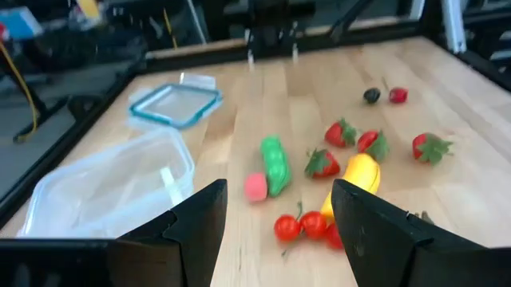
Passing an item from the spot of the green pea pod to the spot of the yellow banana, which image direction does it move: left or right? right
If the arms must not cross, with one working from the image's left and the other from its right, which object goes to the right arm, the green pea pod or the yellow banana? the yellow banana
